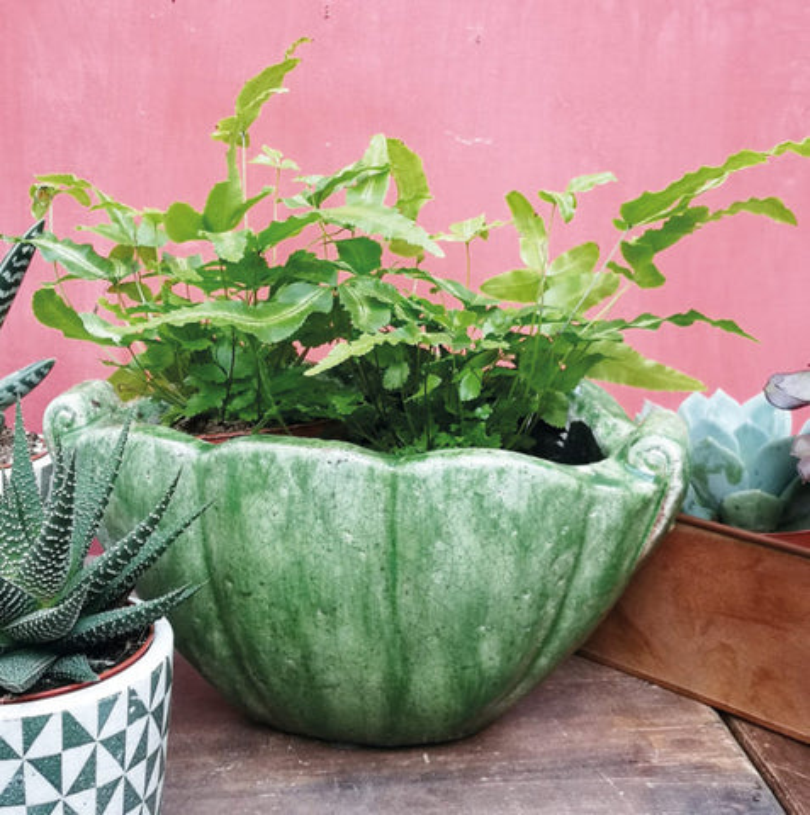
Looking through the camera, the planter scroll handle at (661, 466) is about 68.7cm away.
The green leaf at (236, 314) appears at a camera distance of 64.4cm.
In camera coordinates, the spot at pixel (489, 688) has a depth of 69.2cm.
distance from the green leaf at (236, 314) to the planter scroll handle at (661, 466) is roughly 22.5cm
